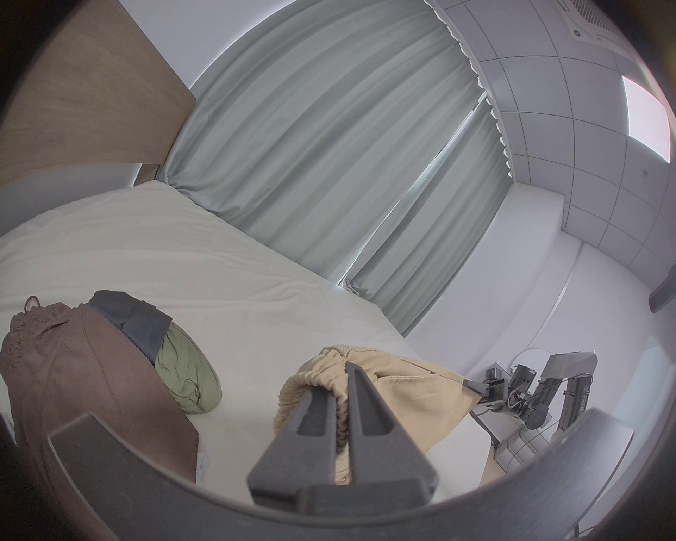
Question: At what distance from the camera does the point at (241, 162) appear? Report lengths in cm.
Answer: ~84.5 cm

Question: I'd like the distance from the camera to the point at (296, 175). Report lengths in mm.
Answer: ~1007 mm

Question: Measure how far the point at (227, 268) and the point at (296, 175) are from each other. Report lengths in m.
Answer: ~0.720 m

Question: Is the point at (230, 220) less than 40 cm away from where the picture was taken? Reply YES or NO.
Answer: NO

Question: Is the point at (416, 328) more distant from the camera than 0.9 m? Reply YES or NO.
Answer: YES

